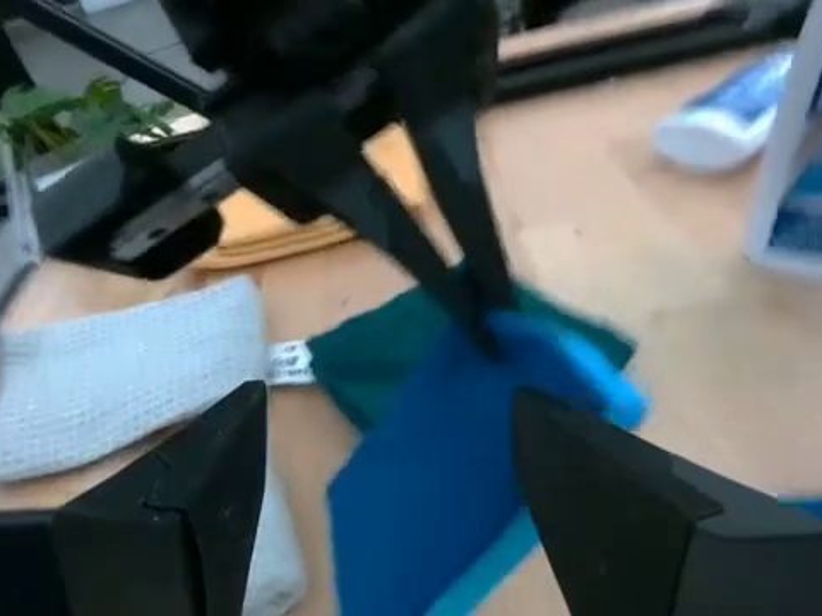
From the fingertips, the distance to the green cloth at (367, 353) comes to 0.183 metres.
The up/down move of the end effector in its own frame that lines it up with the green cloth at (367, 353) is 0.067 metres down.
